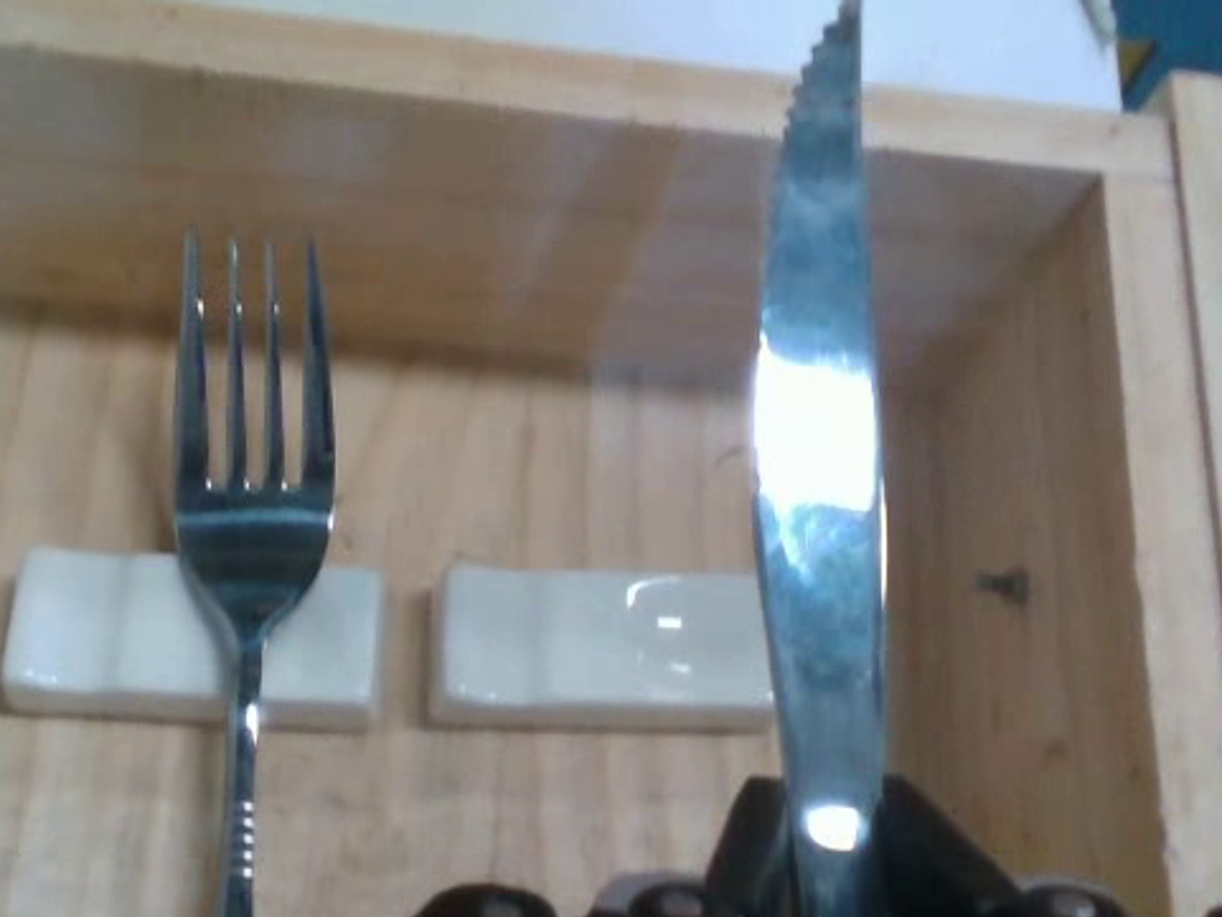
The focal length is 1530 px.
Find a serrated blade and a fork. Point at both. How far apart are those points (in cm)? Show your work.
Serrated blade: at (819, 501), depth ≈ 18.2 cm
Fork: at (250, 534), depth ≈ 31.6 cm
Offset in the image plane ≈ 9.3 cm
Depth offset = 31.6 - 18.2 = 13.4 cm
Straight-line distance = sqrt(offset in the image plane^2 + depth offset^2) = sqrt(9.3^2 + 13.4^2) = 16.3 cm
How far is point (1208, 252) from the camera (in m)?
0.289
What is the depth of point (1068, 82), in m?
0.443
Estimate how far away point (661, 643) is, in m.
0.328
